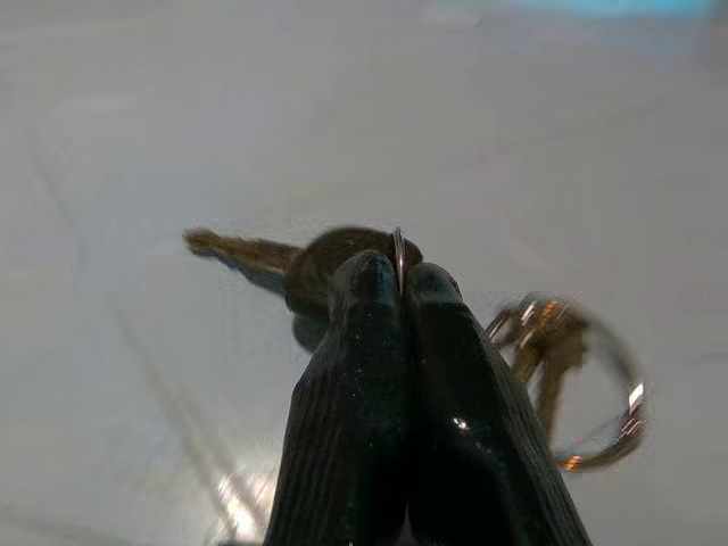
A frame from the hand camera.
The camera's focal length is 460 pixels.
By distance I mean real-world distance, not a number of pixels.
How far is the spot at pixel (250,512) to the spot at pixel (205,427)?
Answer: 2.1 cm.
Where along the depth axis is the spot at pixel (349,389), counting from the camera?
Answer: 6.0 cm.
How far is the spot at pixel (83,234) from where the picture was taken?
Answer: 14.3 cm.
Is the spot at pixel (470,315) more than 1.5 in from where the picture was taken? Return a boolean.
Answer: True
